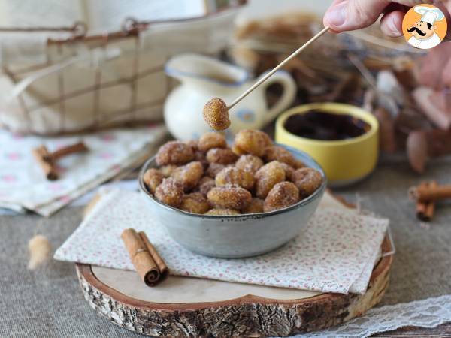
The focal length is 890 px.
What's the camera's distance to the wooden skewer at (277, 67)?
607 mm.
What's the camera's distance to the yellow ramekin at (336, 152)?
817 mm.
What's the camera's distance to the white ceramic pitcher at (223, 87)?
880 mm.
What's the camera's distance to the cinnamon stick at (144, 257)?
664 mm.
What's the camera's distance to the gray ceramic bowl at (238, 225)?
641 mm.
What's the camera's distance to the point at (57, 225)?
782 mm.
